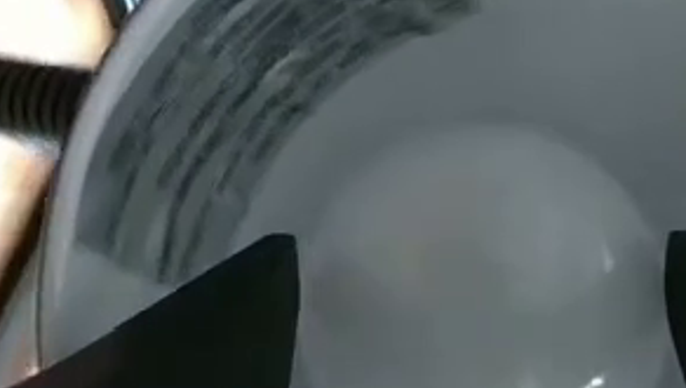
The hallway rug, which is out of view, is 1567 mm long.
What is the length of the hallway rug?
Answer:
1567 mm
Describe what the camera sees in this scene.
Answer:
A large, rounded, pale grey surface fills most of the view, with a band of dark, streaky marks curving across its upper left. Black gripper fingers show at the lower left and right edges. At the far left, a dark ribbed object sits against a bright, tan background.
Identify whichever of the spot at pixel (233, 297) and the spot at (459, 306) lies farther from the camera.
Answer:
spot at (459, 306)
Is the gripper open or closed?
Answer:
It's open
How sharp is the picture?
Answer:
The picture is blurry, with soft edges and little fine detail.
